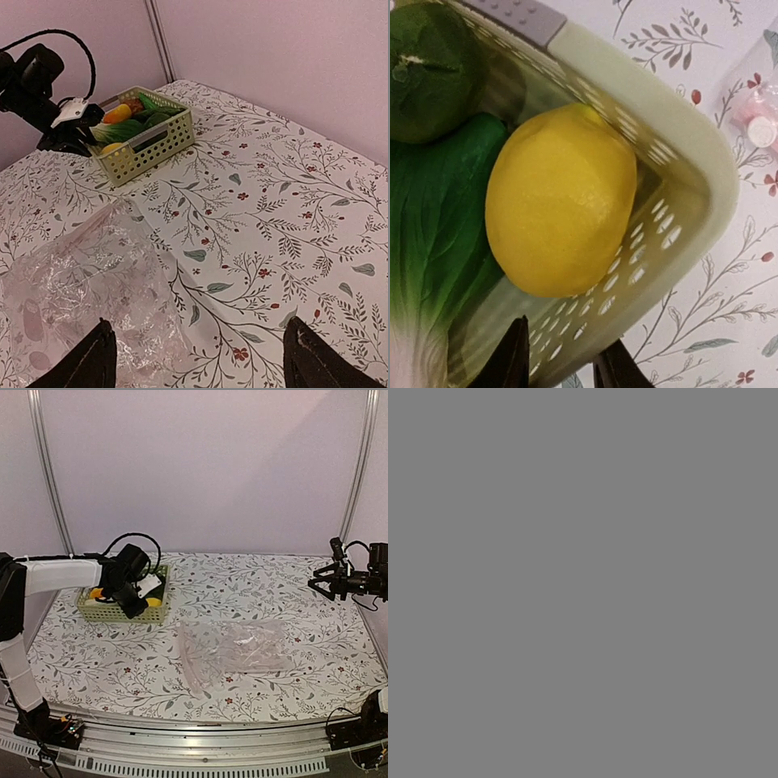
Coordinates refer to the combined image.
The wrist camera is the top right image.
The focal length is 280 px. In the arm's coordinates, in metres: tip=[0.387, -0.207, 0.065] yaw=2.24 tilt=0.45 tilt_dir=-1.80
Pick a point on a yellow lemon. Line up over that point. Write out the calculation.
Yellow lemon: pixel (559, 198)
Spot straight below the gripper: (594, 269)
Gap right in the image: about -0.001 m
Gap up in the image: about 0.049 m
Image right, in the arm's axes = (cos(yaw), sin(yaw)) = (cos(2.24), sin(2.24)) = (-0.620, 0.784)
Image up, in the arm's axes = (-sin(yaw), cos(yaw)) = (-0.784, -0.620)
Move = gap right * image right + gap up * image up = -0.001 * (-0.620, 0.784) + 0.049 * (-0.784, -0.620) = (-0.038, -0.031) m
Target = tip + move = (0.387, -0.207) + (-0.038, -0.031) = (0.349, -0.238) m
Length of the move = sqrt((-0.038)^2 + (-0.031)^2) = 0.049 m
Lined up before the move (within 0.02 m)? 0.049 >= 0.02, so no
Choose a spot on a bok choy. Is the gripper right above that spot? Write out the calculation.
Bok choy: pixel (426, 242)
Spot straight below the gripper: (594, 269)
Gap right in the image: about -0.072 m
Gap up in the image: about 0.023 m
Image right, in the arm's axes = (cos(yaw), sin(yaw)) = (cos(2.24), sin(2.24)) = (-0.620, 0.784)
Image up, in the arm's axes = (-sin(yaw), cos(yaw)) = (-0.784, -0.620)
Move = gap right * image right + gap up * image up = -0.072 * (-0.620, 0.784) + 0.023 * (-0.784, -0.620) = (0.027, -0.071) m
Target = tip + move = (0.387, -0.207) + (0.027, -0.071) = (0.414, -0.278) m
Length of the move = sqrt(0.027^2 + (-0.071)^2) = 0.076 m
Lined up (within 0.02 m)? 0.076 >= 0.02, so no
